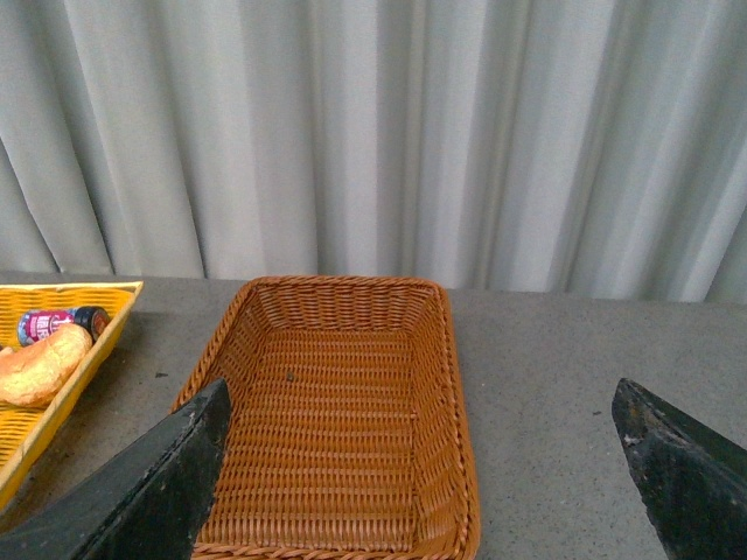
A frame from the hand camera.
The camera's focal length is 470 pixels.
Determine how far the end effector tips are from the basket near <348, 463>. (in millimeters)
Something like 330 millimeters.
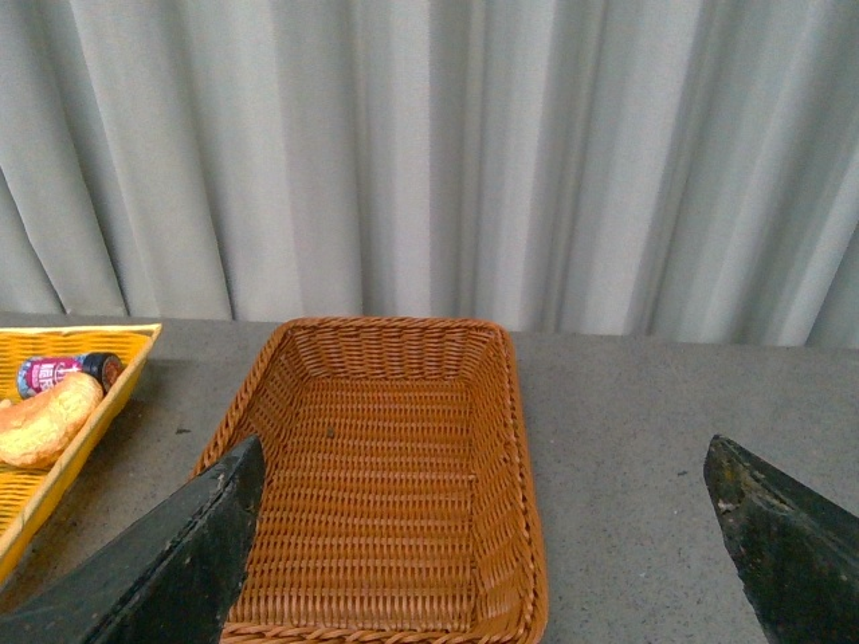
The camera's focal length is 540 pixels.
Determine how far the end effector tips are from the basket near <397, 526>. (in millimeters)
Something like 335 millimeters.
